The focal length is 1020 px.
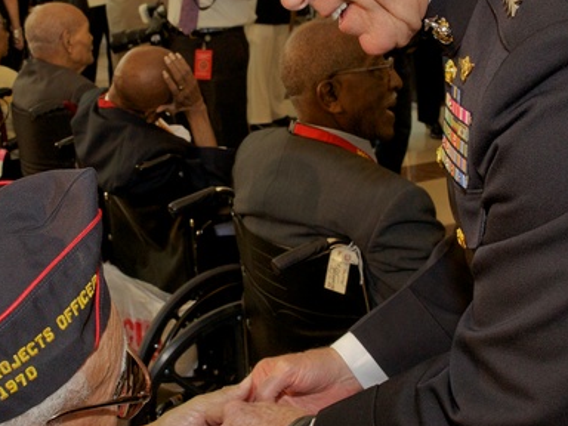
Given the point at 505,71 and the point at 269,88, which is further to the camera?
the point at 269,88

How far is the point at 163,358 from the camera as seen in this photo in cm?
270

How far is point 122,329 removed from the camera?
116 cm

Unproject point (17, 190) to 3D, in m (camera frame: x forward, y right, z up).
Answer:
(0.99, -0.26, 0.02)

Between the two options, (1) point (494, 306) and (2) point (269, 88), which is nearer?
(1) point (494, 306)

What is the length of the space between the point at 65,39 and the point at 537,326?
3.36 meters

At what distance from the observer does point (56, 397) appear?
1000mm

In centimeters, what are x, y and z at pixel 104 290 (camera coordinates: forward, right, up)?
(104, -18, -8)

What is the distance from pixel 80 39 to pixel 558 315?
11.1ft

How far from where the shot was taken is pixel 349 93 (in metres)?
2.63

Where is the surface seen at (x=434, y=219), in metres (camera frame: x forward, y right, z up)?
(2.39, 0.35, -0.01)

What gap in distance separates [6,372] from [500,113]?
52 centimetres

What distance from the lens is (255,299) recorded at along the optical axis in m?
2.47

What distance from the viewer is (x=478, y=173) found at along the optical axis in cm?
106

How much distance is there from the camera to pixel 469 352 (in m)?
1.04

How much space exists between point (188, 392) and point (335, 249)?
958mm

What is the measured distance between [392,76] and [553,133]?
1.87 metres

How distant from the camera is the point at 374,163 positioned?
2572 millimetres

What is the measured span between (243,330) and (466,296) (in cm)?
151

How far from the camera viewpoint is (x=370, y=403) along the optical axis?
3.80ft
